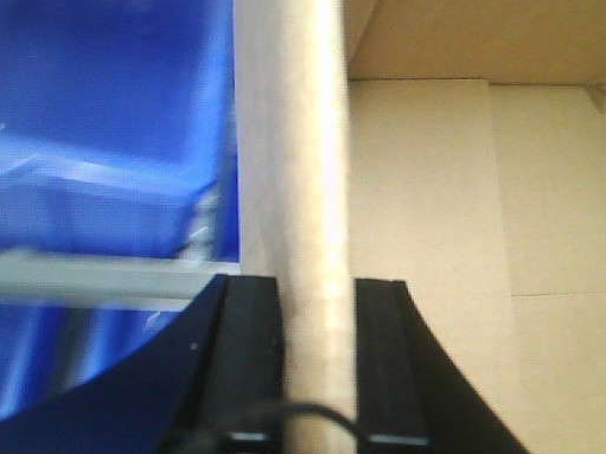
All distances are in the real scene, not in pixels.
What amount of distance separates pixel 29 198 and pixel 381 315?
1.290ft

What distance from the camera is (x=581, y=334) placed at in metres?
0.33

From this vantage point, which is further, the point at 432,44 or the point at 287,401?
the point at 432,44

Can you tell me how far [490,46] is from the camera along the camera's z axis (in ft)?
1.02

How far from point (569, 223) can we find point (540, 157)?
0.138 feet

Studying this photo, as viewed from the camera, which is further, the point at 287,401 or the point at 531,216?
the point at 531,216

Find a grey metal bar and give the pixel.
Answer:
(51, 275)

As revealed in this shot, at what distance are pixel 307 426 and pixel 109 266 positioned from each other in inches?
19.18

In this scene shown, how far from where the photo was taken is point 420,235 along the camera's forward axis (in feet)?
1.06

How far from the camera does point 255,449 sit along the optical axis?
0.08m

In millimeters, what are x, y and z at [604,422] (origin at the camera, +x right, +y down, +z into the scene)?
(158, 103, 320)

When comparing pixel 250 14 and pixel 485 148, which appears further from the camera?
pixel 485 148

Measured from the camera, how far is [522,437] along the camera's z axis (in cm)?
31.2

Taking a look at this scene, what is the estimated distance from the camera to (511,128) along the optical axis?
1.146 feet

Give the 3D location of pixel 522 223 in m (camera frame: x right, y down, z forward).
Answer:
(0.125, -0.002, 0.338)

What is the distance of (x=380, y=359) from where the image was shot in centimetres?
8.9

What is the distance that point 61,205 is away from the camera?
44.5cm

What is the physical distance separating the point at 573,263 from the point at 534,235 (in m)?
0.03
